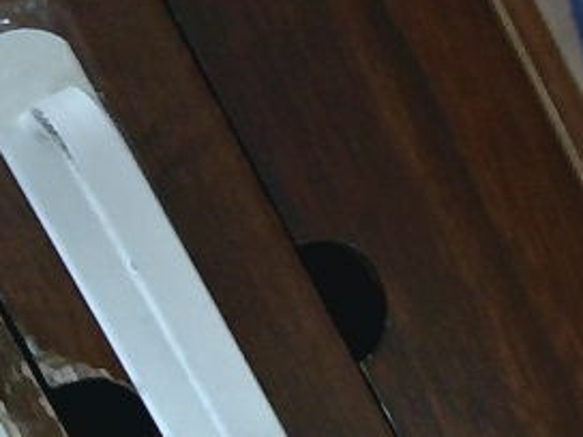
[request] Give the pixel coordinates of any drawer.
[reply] column 464, row 110
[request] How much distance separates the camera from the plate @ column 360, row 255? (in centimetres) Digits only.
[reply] no plate in view
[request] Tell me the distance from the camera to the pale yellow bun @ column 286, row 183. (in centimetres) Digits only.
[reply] pale yellow bun not visible
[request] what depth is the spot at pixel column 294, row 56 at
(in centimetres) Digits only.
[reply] 29.4
